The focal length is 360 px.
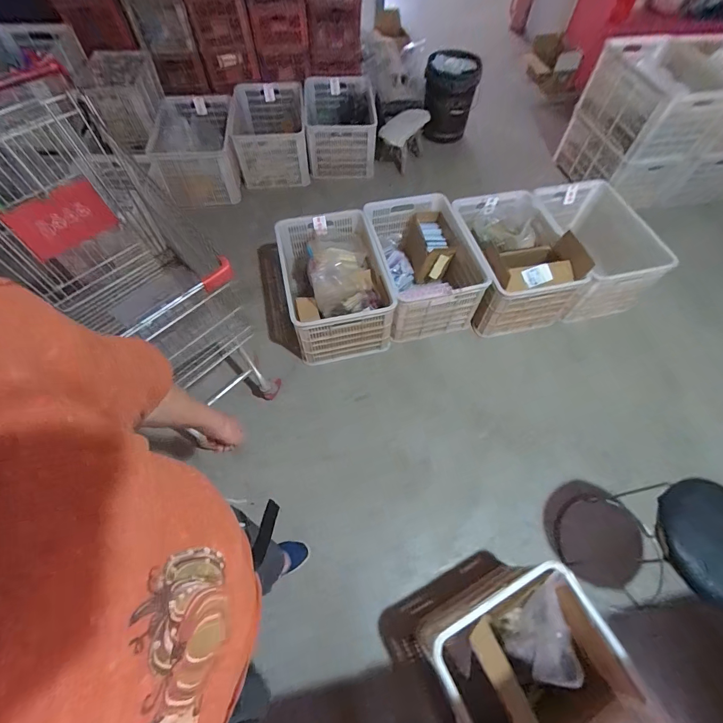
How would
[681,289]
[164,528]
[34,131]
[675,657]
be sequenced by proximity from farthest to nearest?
1. [681,289]
2. [675,657]
3. [34,131]
4. [164,528]

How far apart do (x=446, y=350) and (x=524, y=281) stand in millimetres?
408

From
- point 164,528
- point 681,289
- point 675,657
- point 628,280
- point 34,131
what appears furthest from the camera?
point 681,289

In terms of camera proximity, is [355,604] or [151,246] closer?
[355,604]

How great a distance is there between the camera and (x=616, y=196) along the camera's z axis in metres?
1.743

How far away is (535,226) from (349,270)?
0.870 meters

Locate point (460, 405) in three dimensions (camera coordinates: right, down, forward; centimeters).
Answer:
(41.1, 18.3, 150.0)

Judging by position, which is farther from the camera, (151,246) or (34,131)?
(151,246)

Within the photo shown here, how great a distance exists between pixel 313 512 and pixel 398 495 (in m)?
0.314

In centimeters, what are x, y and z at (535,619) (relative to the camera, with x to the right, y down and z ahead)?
(46.7, 69.1, 96.4)

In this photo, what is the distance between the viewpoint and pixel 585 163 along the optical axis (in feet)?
6.581

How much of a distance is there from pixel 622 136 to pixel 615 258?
711 millimetres

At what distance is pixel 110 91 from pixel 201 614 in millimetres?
1999

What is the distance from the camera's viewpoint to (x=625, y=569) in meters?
1.171

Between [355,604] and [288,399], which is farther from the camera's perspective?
[288,399]

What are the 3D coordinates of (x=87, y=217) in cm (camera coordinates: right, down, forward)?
(-81.8, -43.0, 107.5)

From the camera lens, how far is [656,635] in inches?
43.10

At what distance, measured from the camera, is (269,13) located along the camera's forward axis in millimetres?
1310

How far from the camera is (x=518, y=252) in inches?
60.02

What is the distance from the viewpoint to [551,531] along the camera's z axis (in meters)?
1.300

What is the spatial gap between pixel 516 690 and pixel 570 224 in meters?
1.857

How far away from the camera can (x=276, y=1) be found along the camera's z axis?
1.259m

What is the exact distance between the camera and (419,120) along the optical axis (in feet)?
6.104
